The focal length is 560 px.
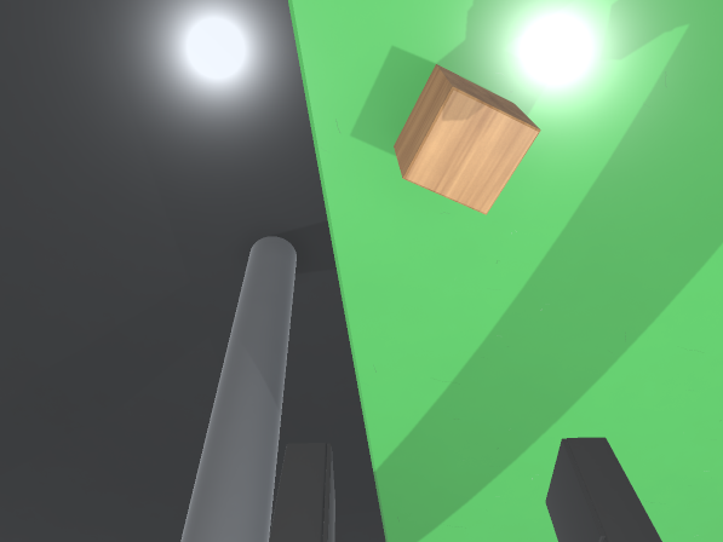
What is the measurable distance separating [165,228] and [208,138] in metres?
0.200

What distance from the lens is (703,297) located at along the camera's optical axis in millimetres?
357

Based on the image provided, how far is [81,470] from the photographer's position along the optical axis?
1392 mm

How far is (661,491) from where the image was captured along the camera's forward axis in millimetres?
461

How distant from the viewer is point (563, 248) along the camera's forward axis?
333 mm

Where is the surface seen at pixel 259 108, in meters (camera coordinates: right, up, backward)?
(-0.170, 0.272, -0.946)

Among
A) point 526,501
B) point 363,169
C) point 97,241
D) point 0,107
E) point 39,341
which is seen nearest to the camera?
point 363,169

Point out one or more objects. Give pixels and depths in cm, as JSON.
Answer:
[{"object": "cube", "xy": [463, 140], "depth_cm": 24.9}]

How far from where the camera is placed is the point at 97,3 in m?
0.853

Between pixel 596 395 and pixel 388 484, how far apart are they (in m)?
0.171

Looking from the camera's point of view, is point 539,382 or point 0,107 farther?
point 0,107

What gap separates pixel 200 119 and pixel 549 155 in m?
0.772

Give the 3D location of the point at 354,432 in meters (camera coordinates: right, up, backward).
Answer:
(-0.018, -0.392, -1.367)

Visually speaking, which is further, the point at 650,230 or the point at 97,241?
the point at 97,241

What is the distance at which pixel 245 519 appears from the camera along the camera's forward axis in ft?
1.878

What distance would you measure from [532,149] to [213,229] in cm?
84.5

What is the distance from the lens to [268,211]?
41.19 inches

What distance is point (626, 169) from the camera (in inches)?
12.16
